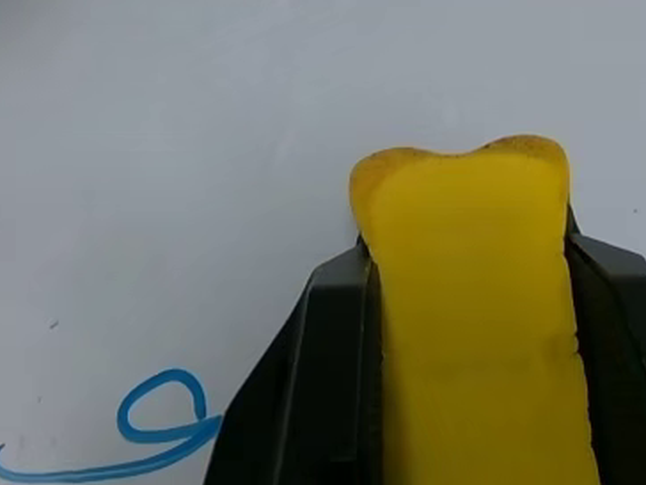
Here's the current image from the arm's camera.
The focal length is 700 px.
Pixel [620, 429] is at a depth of 3 inches.
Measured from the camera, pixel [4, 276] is 5 inches away.
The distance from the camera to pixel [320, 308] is 3 inches.
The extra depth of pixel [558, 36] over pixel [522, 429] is 2 inches.
